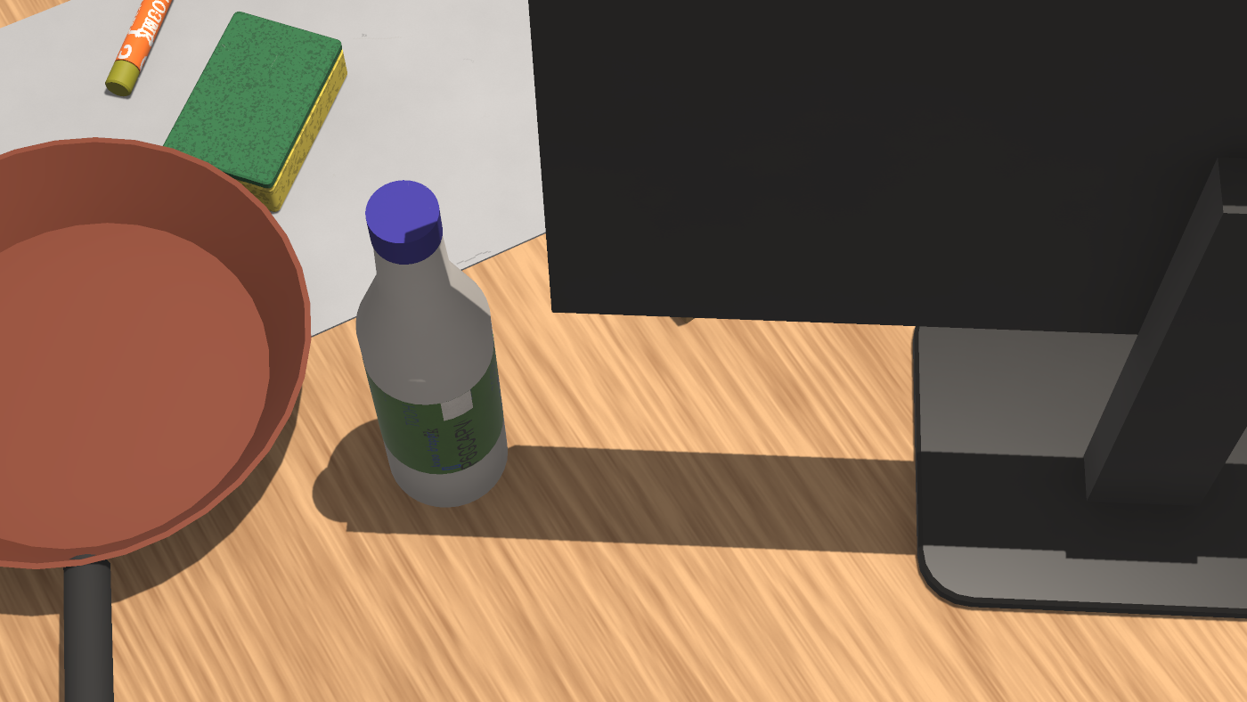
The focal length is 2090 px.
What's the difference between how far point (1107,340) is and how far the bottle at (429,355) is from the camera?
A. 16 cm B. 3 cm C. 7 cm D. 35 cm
A
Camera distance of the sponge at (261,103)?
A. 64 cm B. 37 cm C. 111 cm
C
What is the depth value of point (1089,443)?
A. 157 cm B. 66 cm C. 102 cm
C
